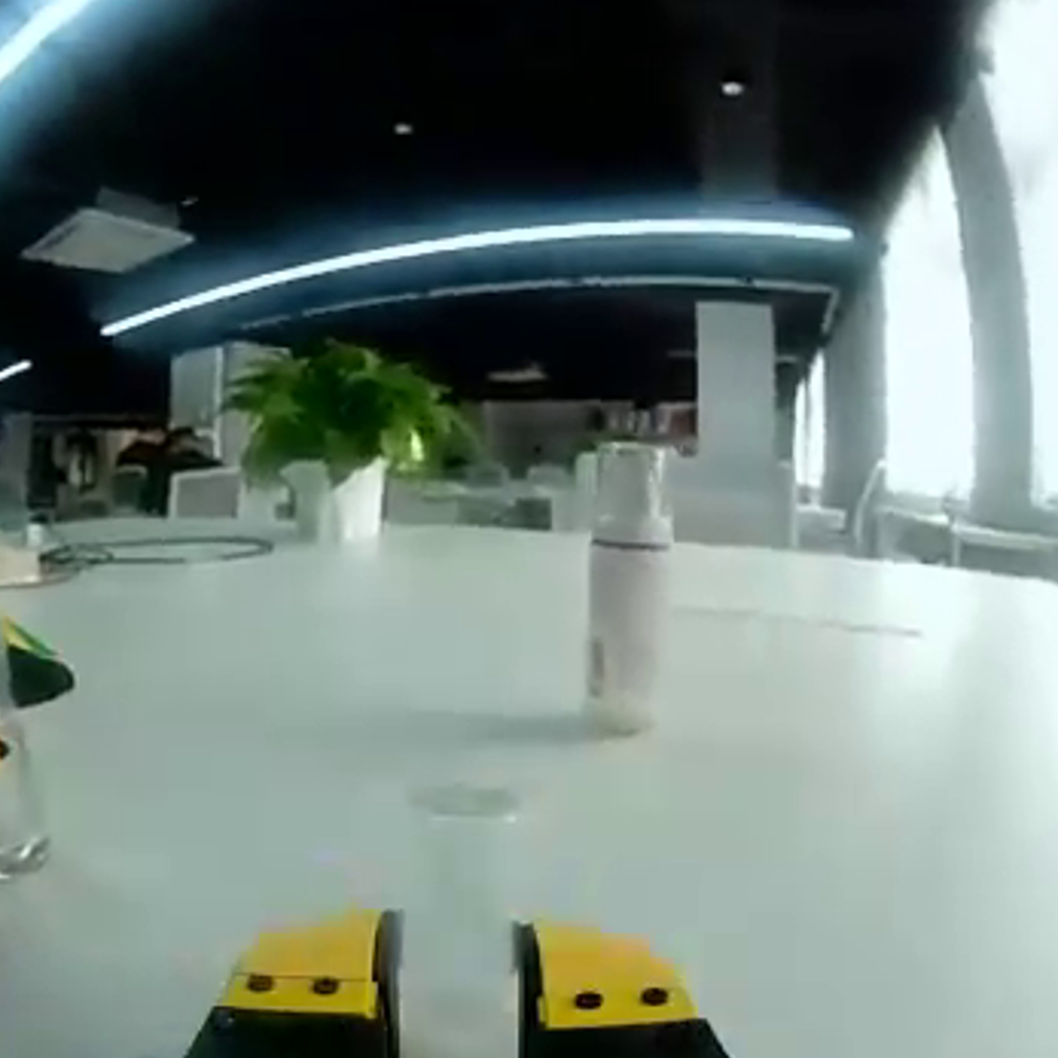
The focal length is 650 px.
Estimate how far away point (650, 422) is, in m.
5.291
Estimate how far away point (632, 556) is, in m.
0.258
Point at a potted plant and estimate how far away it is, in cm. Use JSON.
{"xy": [343, 416], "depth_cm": 89.0}
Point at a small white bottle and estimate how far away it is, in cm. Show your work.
Pixel: (632, 513)
Edge pixels: (591, 586), (667, 591)
Size in the image = √((667 − 591)² + (591 − 586)²) = 76 px
Physical size ≈ 3.2 cm
Distance from the camera = focal length × physical size / size in the image = 650 × 3.2 / 76 = 27.4 cm
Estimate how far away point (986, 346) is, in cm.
184.1
